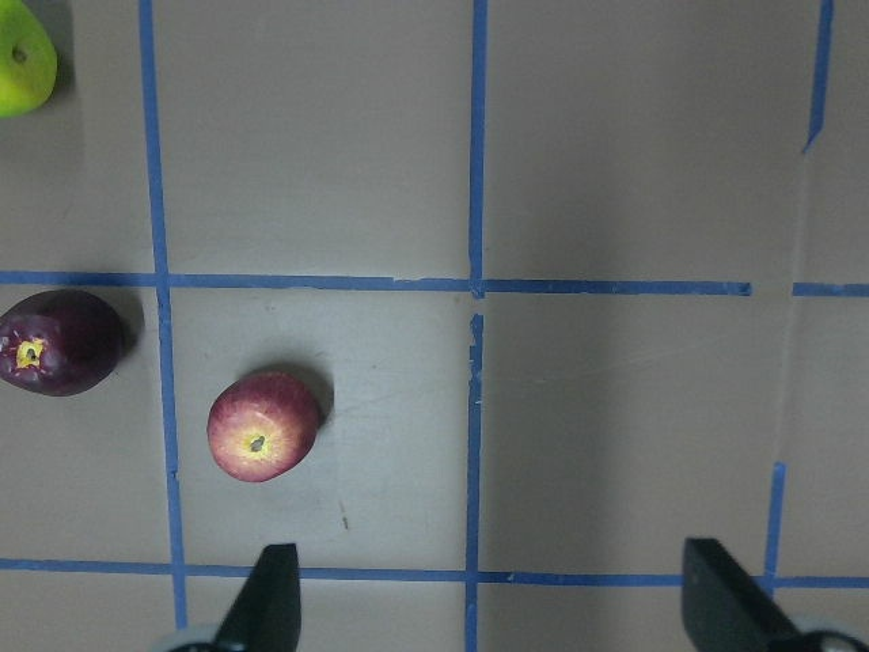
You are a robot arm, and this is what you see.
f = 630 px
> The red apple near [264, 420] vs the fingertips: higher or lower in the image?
higher
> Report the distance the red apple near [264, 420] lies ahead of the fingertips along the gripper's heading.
27.1cm
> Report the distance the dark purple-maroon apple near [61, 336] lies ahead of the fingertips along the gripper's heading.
26.0cm
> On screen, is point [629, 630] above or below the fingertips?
below
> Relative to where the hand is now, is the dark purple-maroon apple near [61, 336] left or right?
left
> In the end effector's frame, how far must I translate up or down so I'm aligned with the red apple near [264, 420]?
down 3.7cm
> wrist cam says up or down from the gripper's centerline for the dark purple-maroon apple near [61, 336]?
up
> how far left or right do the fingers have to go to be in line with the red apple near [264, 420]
left 13.5cm
